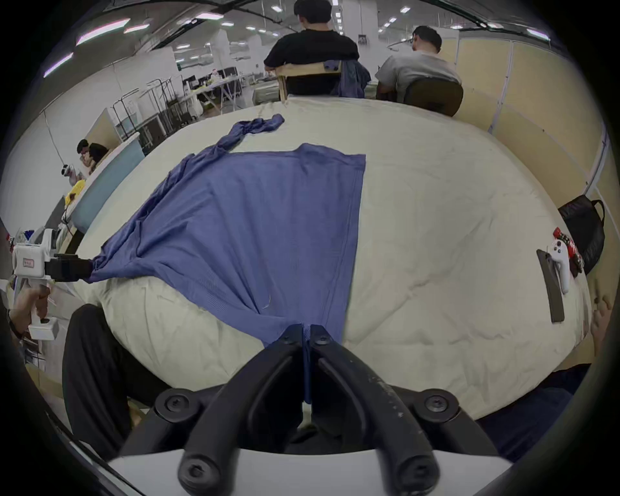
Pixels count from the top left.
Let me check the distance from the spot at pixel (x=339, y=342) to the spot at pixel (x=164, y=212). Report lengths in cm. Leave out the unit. 41.4
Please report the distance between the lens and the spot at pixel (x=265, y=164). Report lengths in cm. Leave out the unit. 35.7
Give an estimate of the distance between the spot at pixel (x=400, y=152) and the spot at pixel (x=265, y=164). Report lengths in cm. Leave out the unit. 30.7
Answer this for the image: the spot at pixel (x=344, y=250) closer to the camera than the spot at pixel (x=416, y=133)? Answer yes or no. yes
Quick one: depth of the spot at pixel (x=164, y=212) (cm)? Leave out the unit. 31.1
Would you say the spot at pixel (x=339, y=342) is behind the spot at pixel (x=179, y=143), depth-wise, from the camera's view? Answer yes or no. no
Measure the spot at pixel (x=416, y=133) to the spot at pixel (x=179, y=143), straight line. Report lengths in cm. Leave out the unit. 99.2
